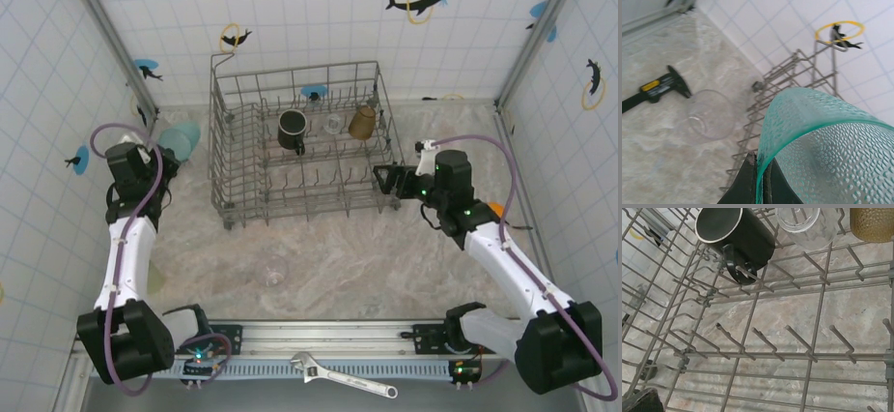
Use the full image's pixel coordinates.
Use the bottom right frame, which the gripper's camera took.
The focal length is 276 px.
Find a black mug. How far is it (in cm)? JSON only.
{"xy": [733, 229], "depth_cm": 35.4}
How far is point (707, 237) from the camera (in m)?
0.368
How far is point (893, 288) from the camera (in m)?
0.302
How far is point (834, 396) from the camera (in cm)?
30.9
